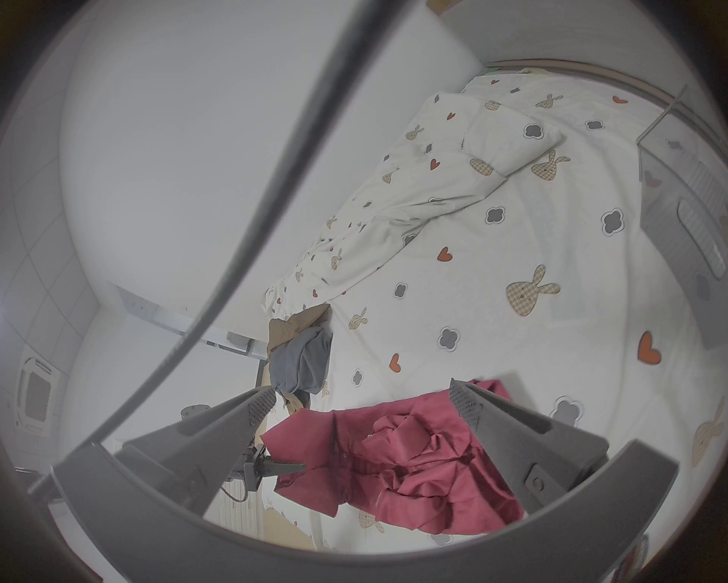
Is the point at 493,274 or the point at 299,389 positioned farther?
the point at 299,389

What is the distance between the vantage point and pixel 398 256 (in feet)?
1.859

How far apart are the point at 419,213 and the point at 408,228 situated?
0.195 ft

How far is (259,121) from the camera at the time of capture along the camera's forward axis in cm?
65.3

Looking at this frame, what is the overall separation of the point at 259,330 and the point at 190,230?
128.0 cm

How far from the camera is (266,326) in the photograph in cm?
194.6

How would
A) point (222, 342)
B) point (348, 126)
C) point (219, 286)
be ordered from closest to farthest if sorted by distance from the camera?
1. point (348, 126)
2. point (219, 286)
3. point (222, 342)

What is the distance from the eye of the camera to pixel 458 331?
13.19 inches

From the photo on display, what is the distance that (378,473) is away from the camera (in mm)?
311

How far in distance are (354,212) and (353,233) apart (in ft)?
0.737

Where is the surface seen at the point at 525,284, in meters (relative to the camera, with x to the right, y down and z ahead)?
(0.260, -0.011, 0.261)

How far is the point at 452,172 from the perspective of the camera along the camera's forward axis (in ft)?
1.289

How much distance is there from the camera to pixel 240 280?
140.0 cm

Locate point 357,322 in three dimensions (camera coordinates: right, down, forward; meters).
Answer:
(-0.018, 0.097, 0.608)

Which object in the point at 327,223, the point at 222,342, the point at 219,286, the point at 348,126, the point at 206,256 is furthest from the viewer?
the point at 222,342

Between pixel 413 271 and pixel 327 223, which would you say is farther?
pixel 327 223

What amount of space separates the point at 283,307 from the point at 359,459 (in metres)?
1.001

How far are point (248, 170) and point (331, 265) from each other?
69.2cm

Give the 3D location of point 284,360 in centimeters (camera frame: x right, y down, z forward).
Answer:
(-28.4, 24.8, 66.1)

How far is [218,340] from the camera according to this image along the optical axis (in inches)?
140.04

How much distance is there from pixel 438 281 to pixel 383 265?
0.228 m

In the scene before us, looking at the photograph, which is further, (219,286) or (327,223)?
(219,286)

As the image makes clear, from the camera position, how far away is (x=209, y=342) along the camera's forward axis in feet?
11.061
